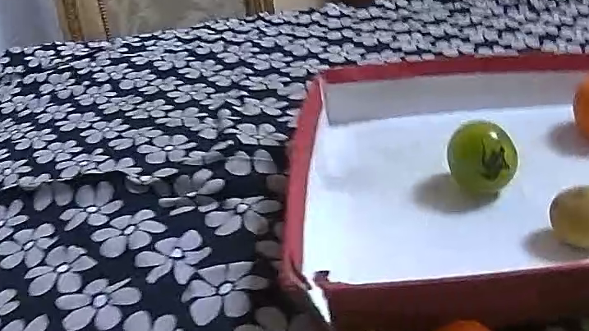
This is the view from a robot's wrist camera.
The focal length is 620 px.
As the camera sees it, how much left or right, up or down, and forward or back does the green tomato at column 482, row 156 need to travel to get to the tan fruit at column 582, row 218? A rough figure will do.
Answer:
Right: 3 centimetres, down: 3 centimetres, back: 4 centimetres
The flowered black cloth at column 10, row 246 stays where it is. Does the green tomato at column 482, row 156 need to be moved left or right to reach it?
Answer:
Left
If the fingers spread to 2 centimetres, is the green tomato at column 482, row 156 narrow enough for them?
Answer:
Nope
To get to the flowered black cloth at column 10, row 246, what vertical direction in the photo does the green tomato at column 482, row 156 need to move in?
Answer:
Down
